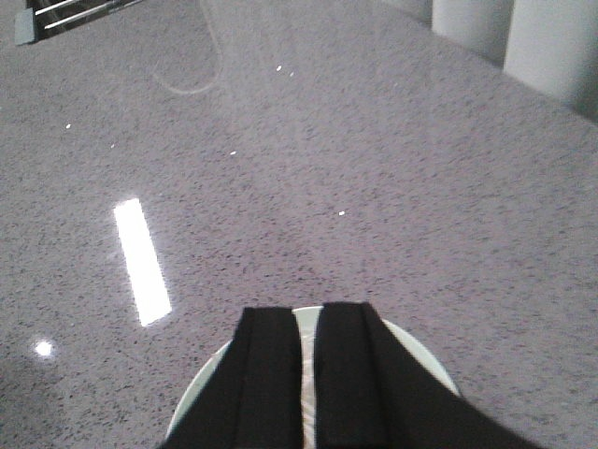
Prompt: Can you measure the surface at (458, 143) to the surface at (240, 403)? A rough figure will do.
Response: The segment joining the surface at (458, 143) and the surface at (240, 403) has a length of 41 centimeters.

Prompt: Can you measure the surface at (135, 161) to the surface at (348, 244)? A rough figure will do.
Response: The segment joining the surface at (135, 161) and the surface at (348, 244) has a length of 27 centimeters.

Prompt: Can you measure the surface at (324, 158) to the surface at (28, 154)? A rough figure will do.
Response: The segment joining the surface at (324, 158) and the surface at (28, 154) has a length of 37 centimeters.

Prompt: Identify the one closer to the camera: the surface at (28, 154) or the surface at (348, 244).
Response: Out of the surface at (28, 154) and the surface at (348, 244), closest to the camera is the surface at (348, 244).

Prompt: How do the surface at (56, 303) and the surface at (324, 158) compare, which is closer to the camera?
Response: In the comparison between the surface at (56, 303) and the surface at (324, 158), the closer to the camera is the surface at (56, 303).

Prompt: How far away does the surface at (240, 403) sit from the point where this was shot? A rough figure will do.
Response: The distance from the camera to the surface at (240, 403) is 7 centimeters.

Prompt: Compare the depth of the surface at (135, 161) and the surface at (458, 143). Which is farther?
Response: Between the surface at (135, 161) and the surface at (458, 143), the object deeper in the scene is the surface at (135, 161).

